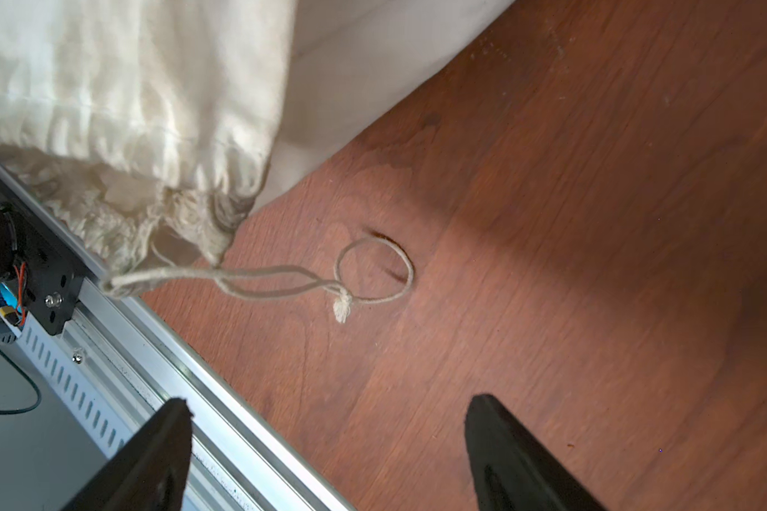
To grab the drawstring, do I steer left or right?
The answer is left.
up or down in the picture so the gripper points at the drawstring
It has to go up to point at the drawstring.
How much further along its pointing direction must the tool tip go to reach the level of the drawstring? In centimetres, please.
The drawstring is 1.5 cm ahead.
